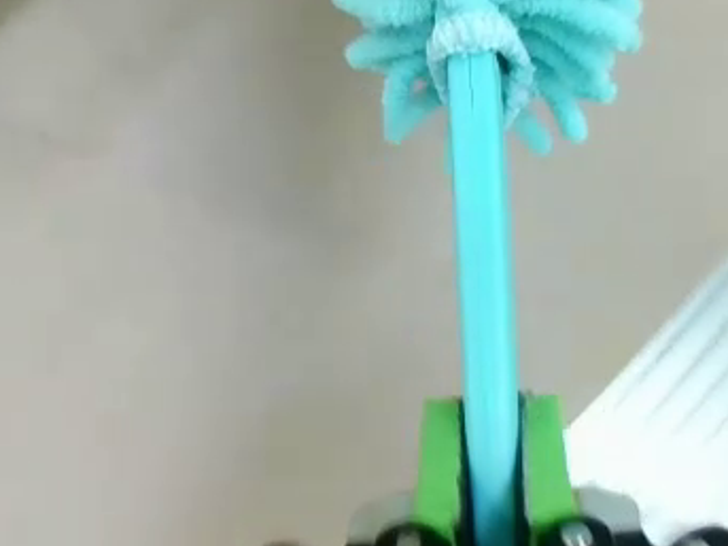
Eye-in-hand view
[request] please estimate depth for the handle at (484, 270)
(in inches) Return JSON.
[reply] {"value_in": 5.2}
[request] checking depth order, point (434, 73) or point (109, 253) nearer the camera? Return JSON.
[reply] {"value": "point (434, 73)"}
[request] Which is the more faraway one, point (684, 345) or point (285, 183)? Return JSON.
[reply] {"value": "point (684, 345)"}
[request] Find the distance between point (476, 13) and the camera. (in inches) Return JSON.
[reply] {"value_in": 5.2}
